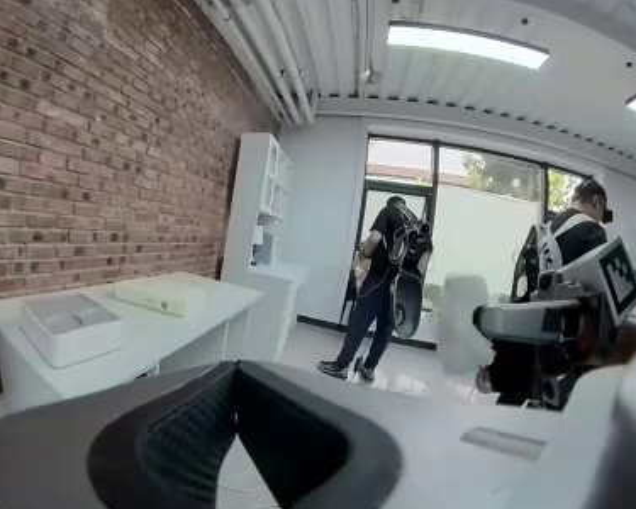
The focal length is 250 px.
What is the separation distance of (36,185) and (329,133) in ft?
10.884

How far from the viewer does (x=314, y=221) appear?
3313 millimetres

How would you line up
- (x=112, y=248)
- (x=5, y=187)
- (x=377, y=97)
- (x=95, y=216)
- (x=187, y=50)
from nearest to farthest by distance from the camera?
(x=5, y=187), (x=95, y=216), (x=112, y=248), (x=187, y=50), (x=377, y=97)

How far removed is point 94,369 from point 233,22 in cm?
211.2

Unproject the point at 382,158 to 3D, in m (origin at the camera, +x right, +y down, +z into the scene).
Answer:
(0.942, -1.315, 3.555)

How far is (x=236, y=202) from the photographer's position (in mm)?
2019

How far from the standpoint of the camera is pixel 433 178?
3.557 meters

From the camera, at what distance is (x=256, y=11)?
142.6 cm

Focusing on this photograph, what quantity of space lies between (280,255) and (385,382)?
75.10 inches

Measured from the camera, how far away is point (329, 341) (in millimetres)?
2953

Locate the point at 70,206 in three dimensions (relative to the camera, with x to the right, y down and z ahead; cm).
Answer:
(-93.2, -18.2, 66.8)

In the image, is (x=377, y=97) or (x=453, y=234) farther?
(x=453, y=234)

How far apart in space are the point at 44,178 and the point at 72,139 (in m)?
0.194

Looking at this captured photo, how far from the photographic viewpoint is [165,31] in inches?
36.40

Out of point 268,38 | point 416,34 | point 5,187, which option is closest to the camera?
point 5,187

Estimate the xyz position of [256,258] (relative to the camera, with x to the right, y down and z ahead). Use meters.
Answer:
(-0.593, 0.045, 2.470)

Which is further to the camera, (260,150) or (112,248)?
(260,150)

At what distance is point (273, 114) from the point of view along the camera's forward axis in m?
2.943

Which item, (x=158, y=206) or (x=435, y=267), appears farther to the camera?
(x=435, y=267)

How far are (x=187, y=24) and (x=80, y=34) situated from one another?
83.0 cm

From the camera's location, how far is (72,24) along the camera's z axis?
1.429 feet

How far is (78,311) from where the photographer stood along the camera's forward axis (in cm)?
45.8

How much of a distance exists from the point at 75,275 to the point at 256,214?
4.734ft
